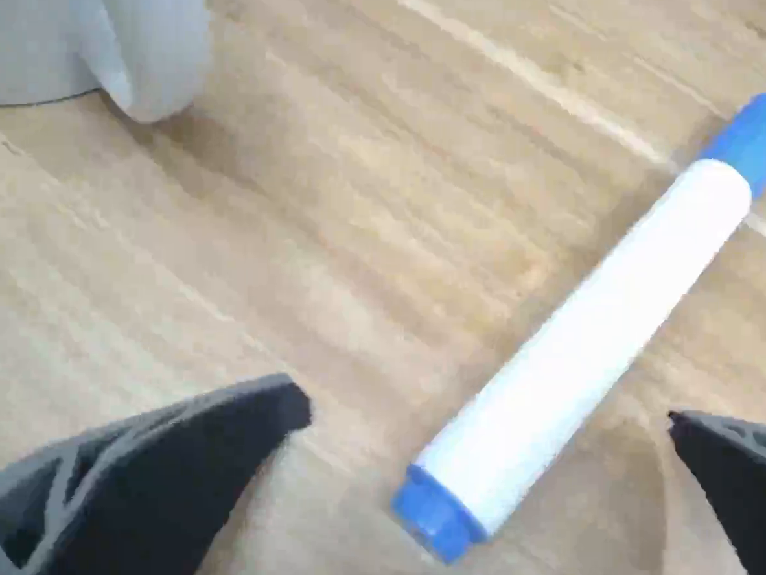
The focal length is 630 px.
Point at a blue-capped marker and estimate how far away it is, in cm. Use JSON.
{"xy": [474, 471], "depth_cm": 9.8}
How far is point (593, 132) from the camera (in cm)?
15.8
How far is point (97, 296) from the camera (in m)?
0.116
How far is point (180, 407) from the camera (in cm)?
9.2
